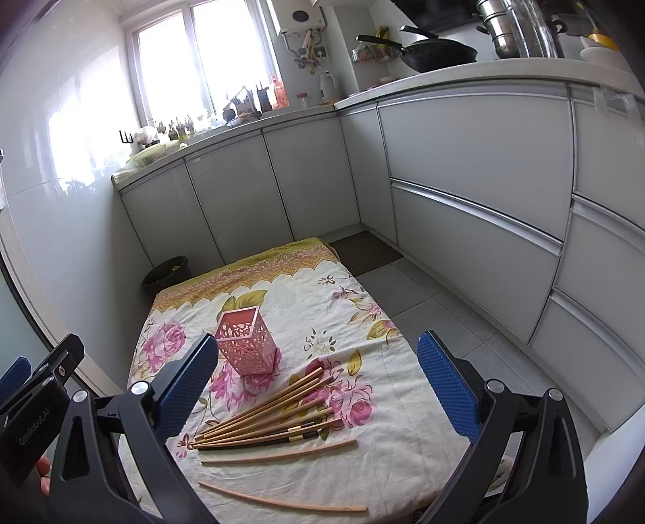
In this image, the depth of the spot at 360,159 is roughly 112.4 cm.
Along the camera's viewing axis, the spot at 292,209 is 128.8 cm out.
Of the spot at 120,312 and the spot at 229,106, the one with the larger depth is the spot at 229,106.
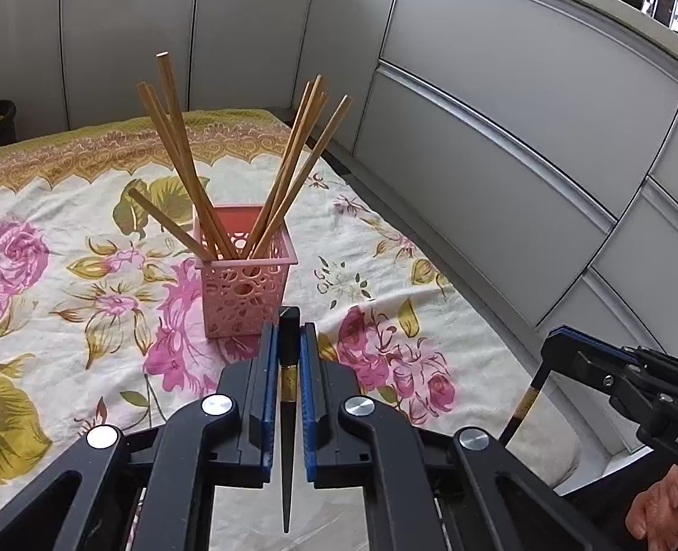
In this image, the depth of the spot at 412,522 is roughly 5.2 cm.
Along the camera's viewing axis, the spot at 317,93 is 28.2 cm out.
Of the spot at 59,434 and the spot at 454,345, the one with the larger depth is the spot at 454,345.
